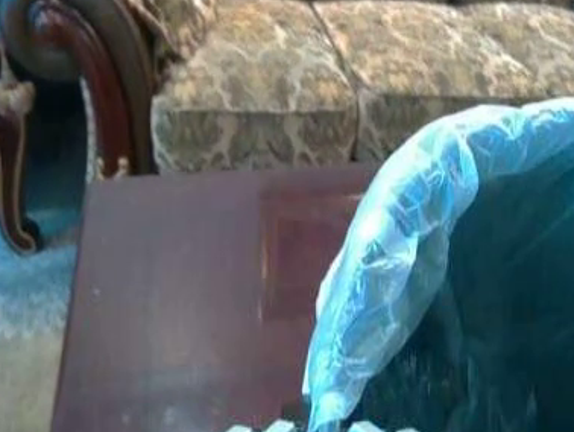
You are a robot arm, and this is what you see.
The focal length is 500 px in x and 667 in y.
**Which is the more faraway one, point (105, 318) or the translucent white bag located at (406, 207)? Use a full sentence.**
Between point (105, 318) and the translucent white bag located at (406, 207), the more distant from the lens is point (105, 318).

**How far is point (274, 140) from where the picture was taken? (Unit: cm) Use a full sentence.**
The distance between the camera and point (274, 140) comes out to 128.0 cm.

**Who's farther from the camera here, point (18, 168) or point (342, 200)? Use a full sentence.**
Comparing how far point (18, 168) and point (342, 200) are from the camera, the farther is point (18, 168).

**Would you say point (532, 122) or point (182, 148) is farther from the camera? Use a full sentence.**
Of the pair point (532, 122) and point (182, 148), the one farther out is point (182, 148).

